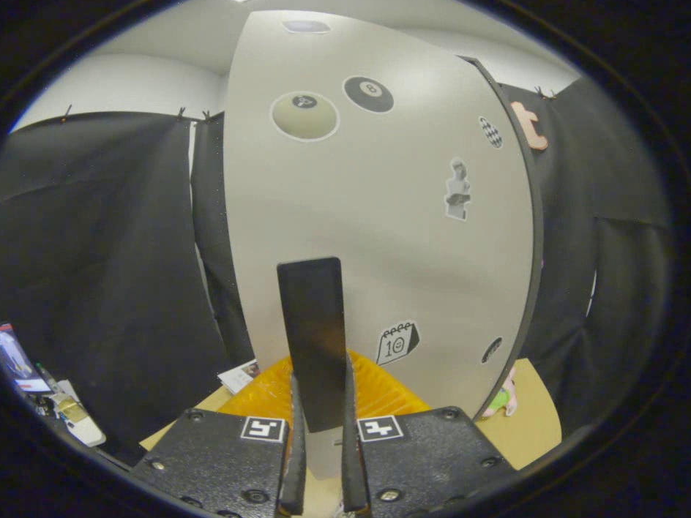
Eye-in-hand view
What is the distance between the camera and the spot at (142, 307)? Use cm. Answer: Somewhere near 68.3 cm.
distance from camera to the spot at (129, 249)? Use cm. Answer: 64.8 cm, roughly.
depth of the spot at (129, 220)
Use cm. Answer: Approximately 64.6 cm.
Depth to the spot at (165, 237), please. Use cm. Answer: Looks like 81.3 cm.
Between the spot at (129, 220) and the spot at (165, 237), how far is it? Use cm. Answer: That's roughly 20.2 cm.
